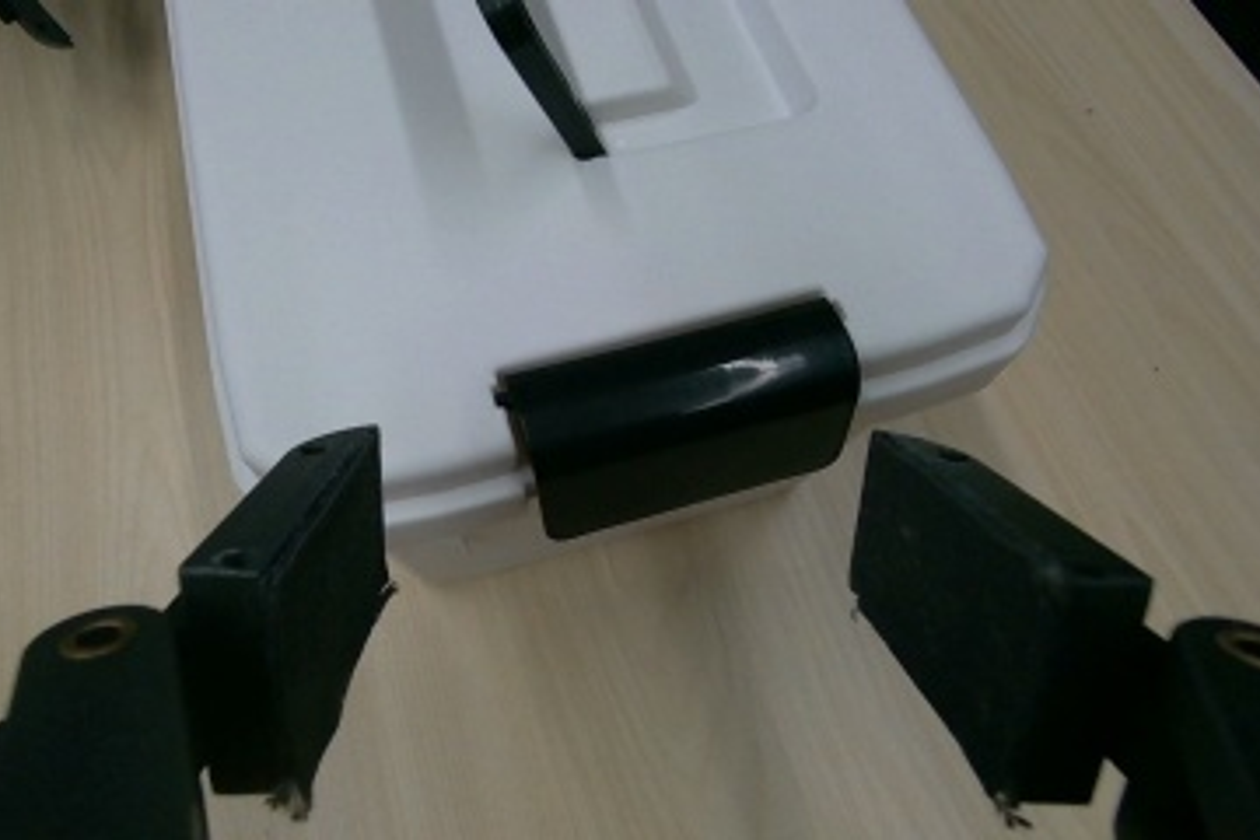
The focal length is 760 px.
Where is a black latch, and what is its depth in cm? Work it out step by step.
Pixel: (673, 421)
Edge pixels: (530, 458), (859, 376)
Apparent size = √((859 - 530)² + (458 - 376)²) = 339 px
Actual size ≈ 6.7 cm
Depth = focal length × actual size / apparent size = 760 × 6.7 / 339 = 15.0 cm
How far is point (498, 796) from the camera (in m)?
0.256
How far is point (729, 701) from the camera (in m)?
0.266
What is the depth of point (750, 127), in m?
0.172
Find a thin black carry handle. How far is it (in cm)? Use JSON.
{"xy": [537, 78], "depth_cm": 14.7}
